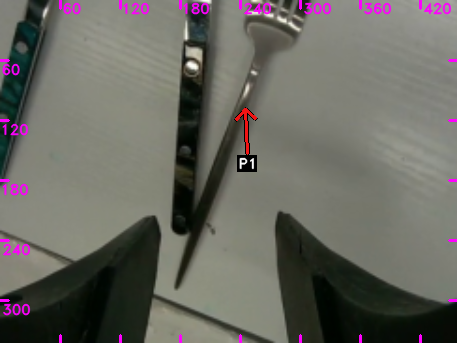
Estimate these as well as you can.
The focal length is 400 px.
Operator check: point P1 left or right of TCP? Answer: Right
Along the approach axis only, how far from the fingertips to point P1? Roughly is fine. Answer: 0.08 metres
